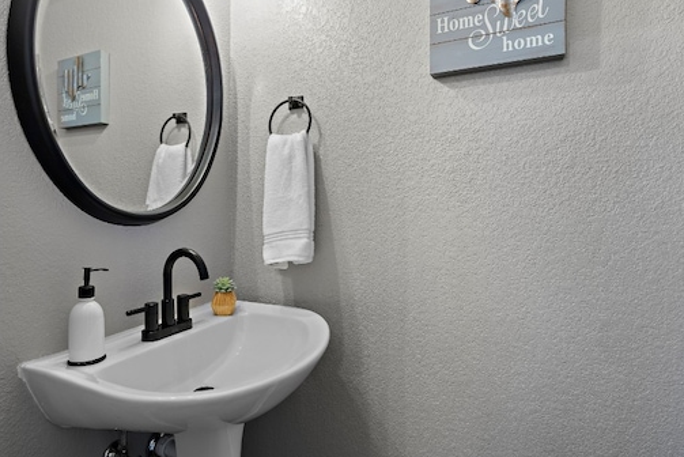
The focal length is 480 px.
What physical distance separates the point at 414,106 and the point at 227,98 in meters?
0.65

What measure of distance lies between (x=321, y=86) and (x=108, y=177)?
2.25 ft

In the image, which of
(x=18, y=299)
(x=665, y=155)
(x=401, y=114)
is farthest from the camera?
(x=401, y=114)

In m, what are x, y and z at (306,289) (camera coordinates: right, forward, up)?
(-0.11, 1.52, -0.19)

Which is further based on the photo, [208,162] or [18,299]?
[208,162]

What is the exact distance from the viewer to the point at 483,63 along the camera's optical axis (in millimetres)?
1264

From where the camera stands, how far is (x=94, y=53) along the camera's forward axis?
3.59ft

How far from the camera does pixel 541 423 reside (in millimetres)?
1272

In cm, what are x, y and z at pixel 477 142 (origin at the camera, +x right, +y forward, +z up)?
(36, 130, 23)

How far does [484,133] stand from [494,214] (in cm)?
21

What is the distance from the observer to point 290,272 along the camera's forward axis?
154cm

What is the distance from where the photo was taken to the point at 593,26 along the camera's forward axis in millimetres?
1192

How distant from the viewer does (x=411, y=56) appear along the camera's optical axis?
1.36 metres

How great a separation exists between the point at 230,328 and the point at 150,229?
0.37 m

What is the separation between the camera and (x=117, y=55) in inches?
45.9

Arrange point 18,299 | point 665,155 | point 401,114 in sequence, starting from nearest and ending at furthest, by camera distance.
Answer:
point 18,299 → point 665,155 → point 401,114

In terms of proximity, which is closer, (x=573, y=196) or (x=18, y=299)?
(x=18, y=299)

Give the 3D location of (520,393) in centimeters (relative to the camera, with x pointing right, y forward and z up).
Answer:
(46, 129, -43)

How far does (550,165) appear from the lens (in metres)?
1.24

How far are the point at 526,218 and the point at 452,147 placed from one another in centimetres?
27

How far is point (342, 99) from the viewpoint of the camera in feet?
4.74

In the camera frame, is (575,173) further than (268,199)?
No

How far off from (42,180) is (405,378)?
3.51 ft
